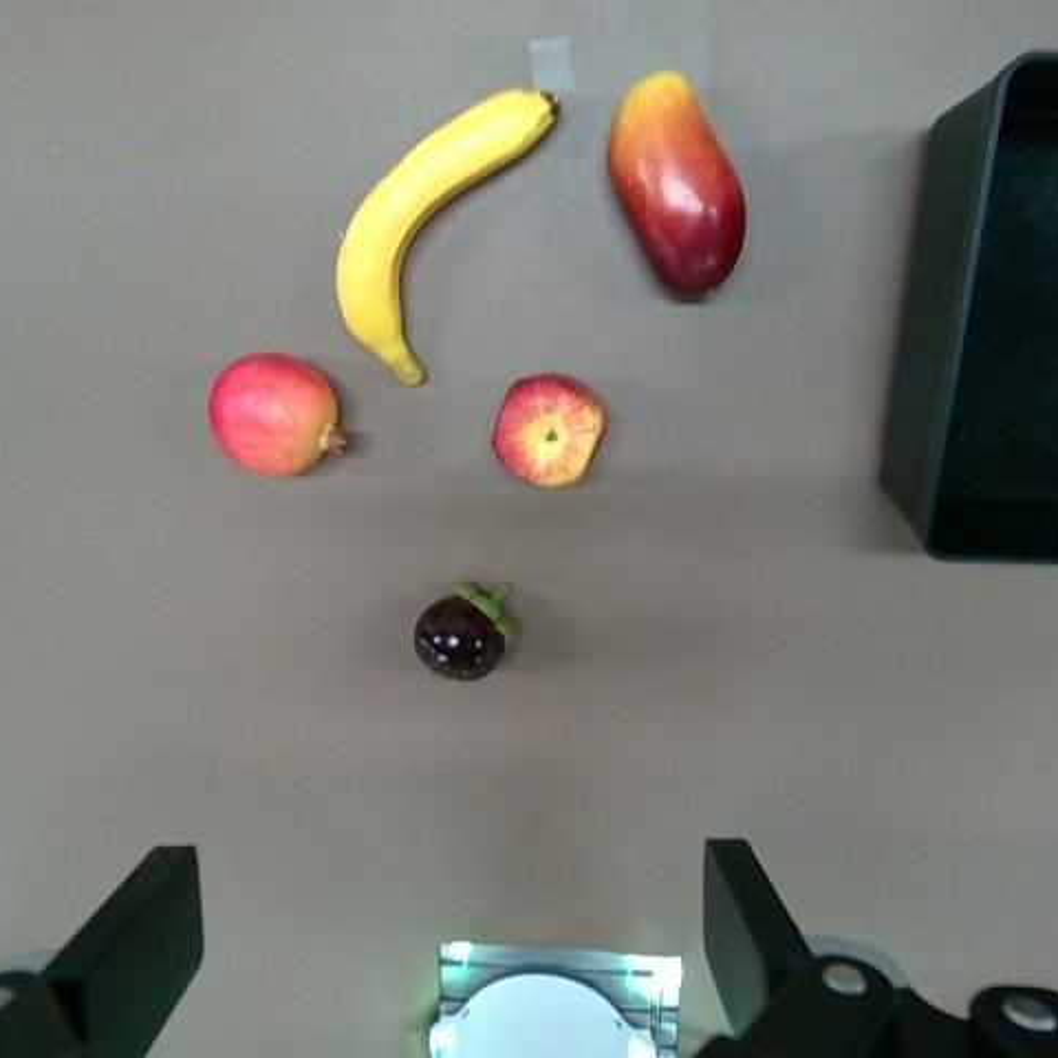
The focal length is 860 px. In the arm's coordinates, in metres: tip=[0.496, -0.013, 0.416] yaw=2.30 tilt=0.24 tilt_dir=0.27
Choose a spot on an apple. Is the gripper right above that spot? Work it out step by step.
Apple: at (549, 426)
Going straight down, the gripper lands at: (557, 463)
Gap right in the image ≈ -0.004 m
Gap up in the image ≈ 0.021 m
Image right, in the arm's axes = (cos(yaw), sin(yaw)) = (cos(2.30), sin(2.30)) = (-0.666, 0.746)
Image up, in the arm's axes = (-sin(yaw), cos(yaw)) = (-0.746, -0.666)
Move = gap right × image right + gap up × image up = -0.004 × (-0.666, 0.746) + 0.021 × (-0.746, -0.666) = (-0.013, -0.017) m
New position = tip + move = (0.496, -0.013) + (-0.013, -0.017) = (0.483, -0.030) m
Distance to move = √((-0.013)² + (-0.017)²) = 0.021 m
Lined up (within 0.02 m)? 0.021 ≥ 0.02, so no
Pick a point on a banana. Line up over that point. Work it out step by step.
Banana: at (424, 212)
Going straight down, the gripper lands at: (557, 463)
Gap right in the image ≈ -0.080 m
Gap up in the image ≈ 0.144 m
Image right, in the arm's axes = (cos(yaw), sin(yaw)) = (cos(2.30), sin(2.30)) = (-0.666, 0.746)
Image up, in the arm's axes = (-sin(yaw), cos(yaw)) = (-0.746, -0.666)
Move = gap right × image right + gap up × image up = -0.080 × (-0.666, 0.746) + 0.144 × (-0.746, -0.666) = (-0.054, -0.156) m
New position = tip + move = (0.496, -0.013) + (-0.054, -0.156) = (0.442, -0.169) m
Distance to move = √((-0.054)² + (-0.156)²) = 0.165 m
Lined up before the move (within 0.02 m)? 0.165 ≥ 0.02, so no
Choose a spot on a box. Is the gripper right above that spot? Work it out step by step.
Box: at (926, 333)
Going straight down, the gripper lands at: (557, 463)
Gap right in the image ≈ 0.202 m
Gap up in the image ≈ 0.073 m
Image right, in the arm's axes = (cos(yaw), sin(yaw)) = (cos(2.30), sin(2.30)) = (-0.666, 0.746)
Image up, in the arm's axes = (-sin(yaw), cos(yaw)) = (-0.746, -0.666)
Move = gap right × image right + gap up × image up = 0.202 × (-0.666, 0.746) + 0.073 × (-0.746, -0.666) = (-0.189, 0.102) m
New position = tip + move = (0.496, -0.013) + (-0.189, 0.102) = (0.307, 0.089) m
Distance to move = √((-0.189)² + 0.102²) = 0.215 m
Lined up (within 0.02 m)? 0.215 ≥ 0.02, so no
